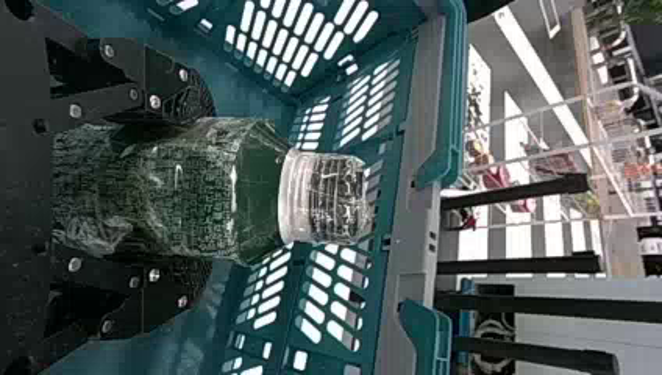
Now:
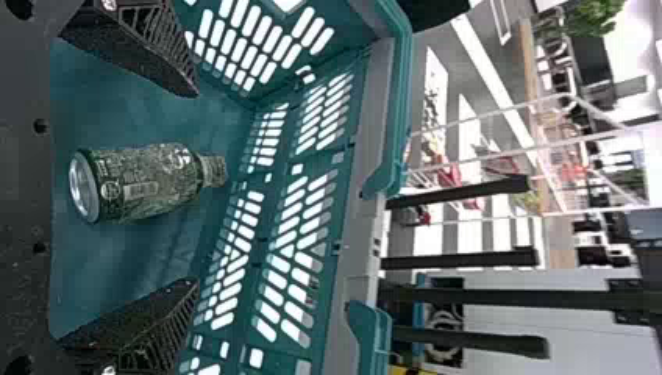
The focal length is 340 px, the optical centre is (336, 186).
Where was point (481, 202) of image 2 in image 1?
[531, 204]
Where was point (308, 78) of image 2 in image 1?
[350, 69]
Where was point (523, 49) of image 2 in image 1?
[575, 41]
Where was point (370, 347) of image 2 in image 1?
[430, 353]
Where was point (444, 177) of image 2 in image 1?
[490, 178]
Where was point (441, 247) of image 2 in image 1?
[487, 253]
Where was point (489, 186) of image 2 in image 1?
[541, 186]
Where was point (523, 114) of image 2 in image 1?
[576, 110]
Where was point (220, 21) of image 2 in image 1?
[262, 12]
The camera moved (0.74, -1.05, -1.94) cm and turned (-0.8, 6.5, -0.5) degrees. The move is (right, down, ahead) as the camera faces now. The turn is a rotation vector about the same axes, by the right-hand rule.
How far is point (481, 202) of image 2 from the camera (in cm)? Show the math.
Match in image 1: (531, 204)
Lens distortion: small
Without the rotation = (531, 204) rotated by (0.8, -6.5, 0.5) degrees = (482, 200)
Parallax in y = 200 - 202 = -2 px, too small to triangulate
Depth by eye ≈ 209.0 cm
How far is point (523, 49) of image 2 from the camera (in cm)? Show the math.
Match in image 1: (575, 41)
Lens distortion: small
Without the rotation = (575, 41) rotated by (0.8, -6.5, 0.5) degrees = (524, 47)
Parallax in y = 47 - 49 = -2 px, too small to triangulate
Depth by eye ≈ 593.0 cm
